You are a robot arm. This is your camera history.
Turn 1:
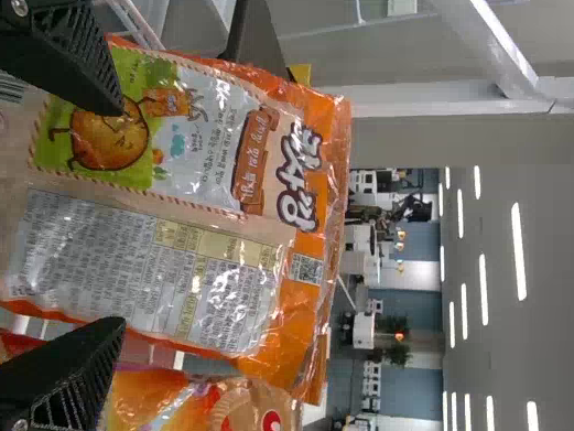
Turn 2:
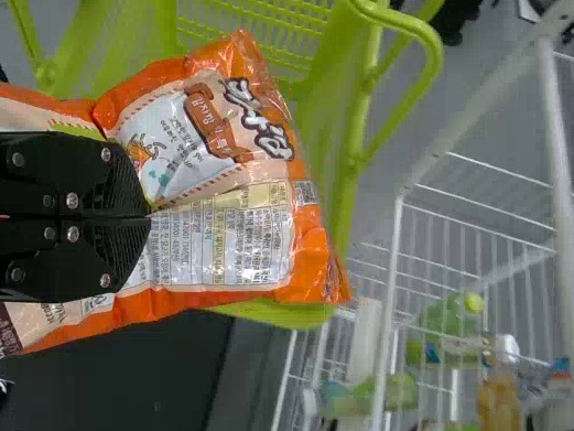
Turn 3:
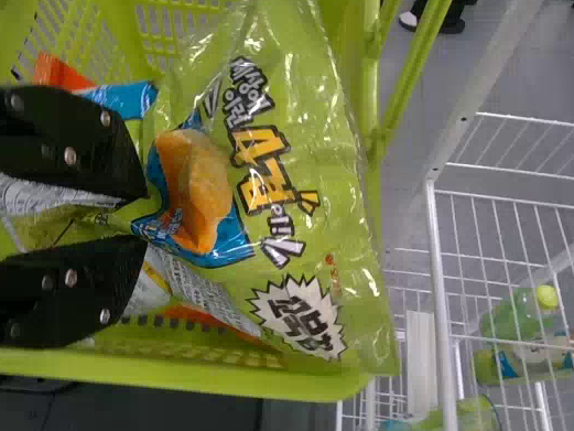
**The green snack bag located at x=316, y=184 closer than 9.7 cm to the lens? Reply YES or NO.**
NO.

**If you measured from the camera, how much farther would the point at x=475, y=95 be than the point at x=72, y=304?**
Approx. 25.6 cm.

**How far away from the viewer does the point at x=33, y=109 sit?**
Approx. 11.4 cm.

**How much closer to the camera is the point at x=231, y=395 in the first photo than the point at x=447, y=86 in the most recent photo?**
137.5 cm.

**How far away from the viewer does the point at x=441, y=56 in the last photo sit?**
Approx. 166.2 cm.

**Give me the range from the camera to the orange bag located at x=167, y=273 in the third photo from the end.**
Approx. 18.7 cm.

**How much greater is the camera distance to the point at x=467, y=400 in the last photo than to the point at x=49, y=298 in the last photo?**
Approx. 44.5 cm.

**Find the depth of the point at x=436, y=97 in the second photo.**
Approx. 169.1 cm.

